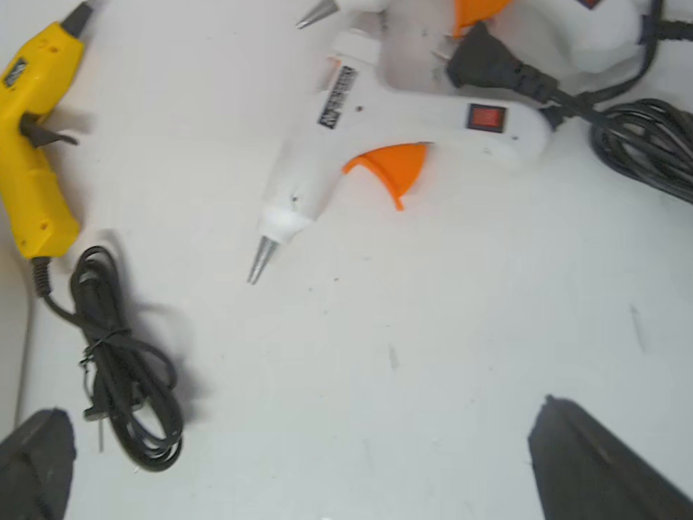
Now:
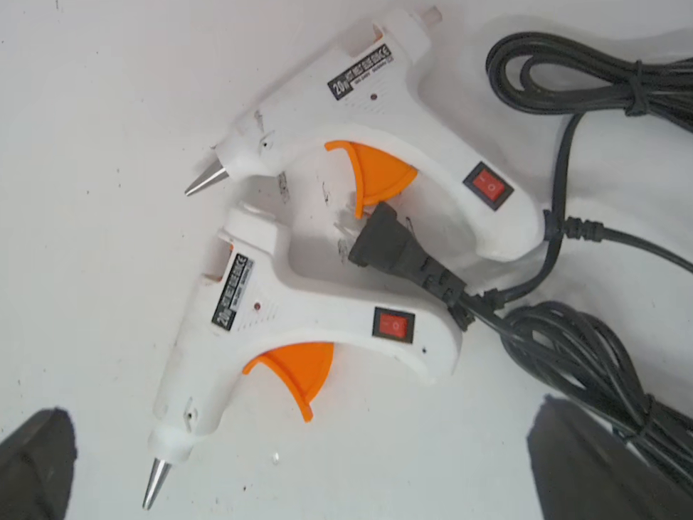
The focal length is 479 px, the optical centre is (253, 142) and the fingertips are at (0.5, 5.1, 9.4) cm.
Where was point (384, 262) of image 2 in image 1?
[479, 70]
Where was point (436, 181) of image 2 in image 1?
out of view
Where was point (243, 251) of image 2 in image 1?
[349, 63]
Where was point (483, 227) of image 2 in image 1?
[577, 27]
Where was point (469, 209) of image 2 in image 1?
[565, 12]
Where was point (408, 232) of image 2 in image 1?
[502, 44]
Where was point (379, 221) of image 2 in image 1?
[475, 36]
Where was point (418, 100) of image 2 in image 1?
out of view
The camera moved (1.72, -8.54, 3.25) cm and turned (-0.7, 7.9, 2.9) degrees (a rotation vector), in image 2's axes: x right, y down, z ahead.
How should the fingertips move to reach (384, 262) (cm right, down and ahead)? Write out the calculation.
Match in image 1: (479, 70)
Lens distortion: small
With the camera's turn undone = (479, 70) rotated by (0.7, -7.9, -2.9) degrees = (399, 59)
Shift in y = 59 - 262 = -203 px
Pixels from centre = 59 - 142 = -83 px
Depth = (focal length · move down - pixels from centre · move ahead) / shift = (479 · (-8.54) - (-83) · 3.25) / (-203) = (-4090.66 - (-269.75)) / (-203) = -3820.91 / (-203) = 18.8 cm
Right of the camera ≈ 5.1 cm
Down from the camera ≈ 4.4 cm
From the fingertips = (right, down, depth) - fingertips = (5.1, 4.4, 18.8) - (0.5, 5.1, 9.4) = (4.6, -0.7, 9.4) cm
Is that point where the fingertips would close? no
